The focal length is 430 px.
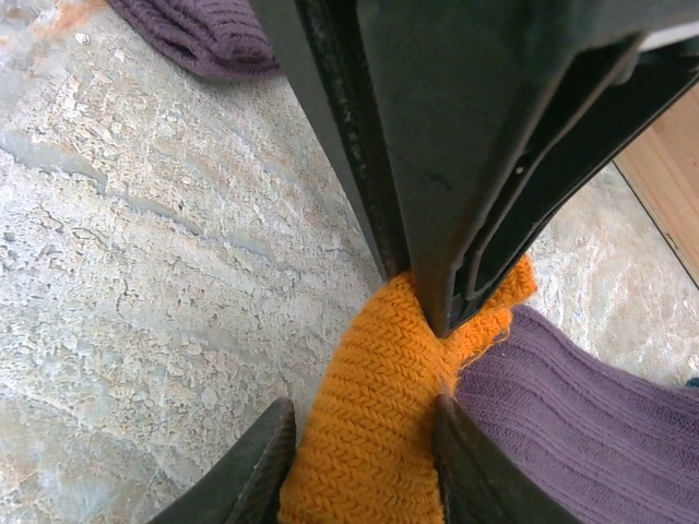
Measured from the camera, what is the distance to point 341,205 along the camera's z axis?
138 mm

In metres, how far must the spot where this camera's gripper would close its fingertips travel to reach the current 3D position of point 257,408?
0.028

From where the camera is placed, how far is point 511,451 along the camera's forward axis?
0.382 ft

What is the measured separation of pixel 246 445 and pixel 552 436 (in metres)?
0.088

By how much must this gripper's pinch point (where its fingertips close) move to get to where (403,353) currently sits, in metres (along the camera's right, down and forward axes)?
(0.008, -0.017, -0.009)

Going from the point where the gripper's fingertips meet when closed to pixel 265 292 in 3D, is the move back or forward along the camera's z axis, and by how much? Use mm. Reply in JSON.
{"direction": "forward", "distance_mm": 22}

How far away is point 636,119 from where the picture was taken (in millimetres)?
70

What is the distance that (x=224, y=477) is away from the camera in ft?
0.199

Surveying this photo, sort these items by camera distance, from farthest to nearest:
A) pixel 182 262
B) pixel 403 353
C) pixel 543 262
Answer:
pixel 543 262, pixel 182 262, pixel 403 353

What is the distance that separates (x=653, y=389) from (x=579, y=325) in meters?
0.031

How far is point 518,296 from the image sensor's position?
0.102 metres

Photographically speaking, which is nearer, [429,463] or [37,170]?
[429,463]

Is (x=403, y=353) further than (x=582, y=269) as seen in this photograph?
No

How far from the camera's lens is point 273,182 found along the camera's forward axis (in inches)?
5.16

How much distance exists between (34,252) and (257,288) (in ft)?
0.171

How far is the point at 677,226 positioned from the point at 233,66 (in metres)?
0.206

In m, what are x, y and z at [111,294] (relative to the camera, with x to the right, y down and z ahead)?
(-0.058, 0.008, 0.102)

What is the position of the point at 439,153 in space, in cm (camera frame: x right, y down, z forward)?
(0.9, -1.2, 4.5)

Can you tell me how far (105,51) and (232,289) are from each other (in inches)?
3.23

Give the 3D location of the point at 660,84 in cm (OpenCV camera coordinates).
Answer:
(4.7, -2.8, 6.5)

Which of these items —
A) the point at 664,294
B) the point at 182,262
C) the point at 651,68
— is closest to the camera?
the point at 651,68

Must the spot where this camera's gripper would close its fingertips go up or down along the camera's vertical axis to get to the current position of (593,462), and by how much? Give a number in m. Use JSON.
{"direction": "down", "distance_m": 0.021}

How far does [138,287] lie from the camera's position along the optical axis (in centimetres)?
10.5

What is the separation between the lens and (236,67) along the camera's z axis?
0.131 metres

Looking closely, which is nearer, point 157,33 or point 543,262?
point 157,33

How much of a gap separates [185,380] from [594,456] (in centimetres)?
11.3

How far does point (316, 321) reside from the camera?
11.9 cm
